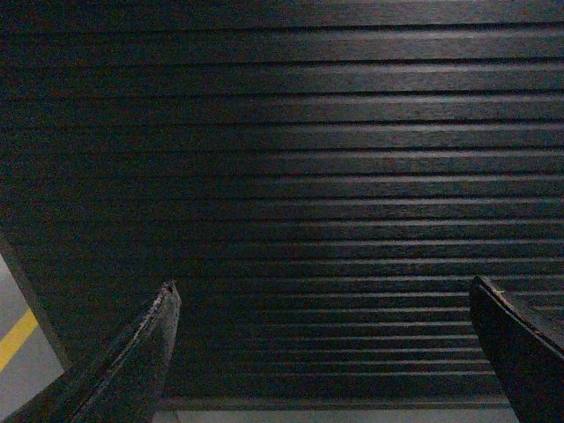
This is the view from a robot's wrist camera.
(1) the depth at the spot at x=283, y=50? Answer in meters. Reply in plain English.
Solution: Close to 0.254 m.
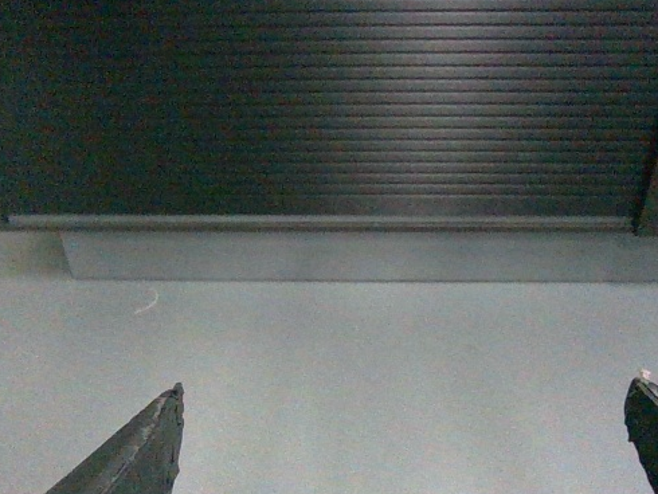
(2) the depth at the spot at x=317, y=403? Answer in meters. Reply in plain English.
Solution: Close to 0.906 m.
